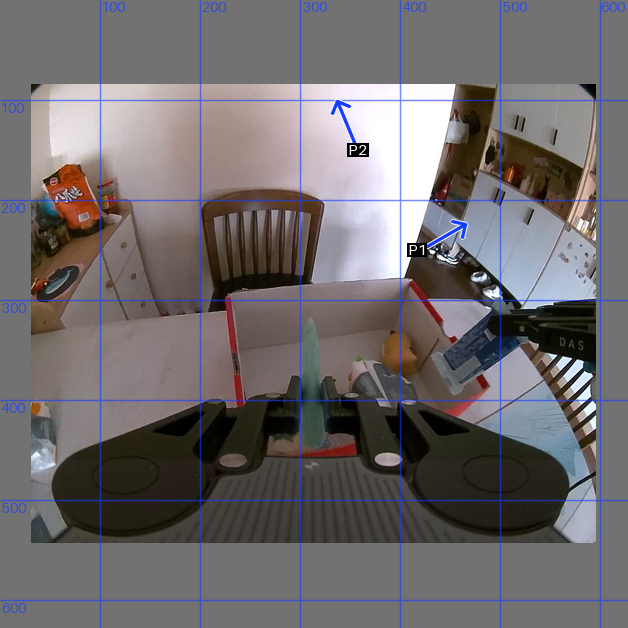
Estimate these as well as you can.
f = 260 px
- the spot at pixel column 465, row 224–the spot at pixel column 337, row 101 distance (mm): 2015
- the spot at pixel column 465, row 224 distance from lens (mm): 2137
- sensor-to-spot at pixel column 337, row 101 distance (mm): 703
